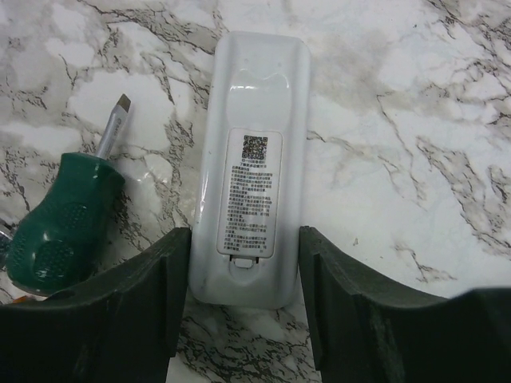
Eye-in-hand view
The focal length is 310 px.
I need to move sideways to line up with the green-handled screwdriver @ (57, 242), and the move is 7 centimetres to the left.
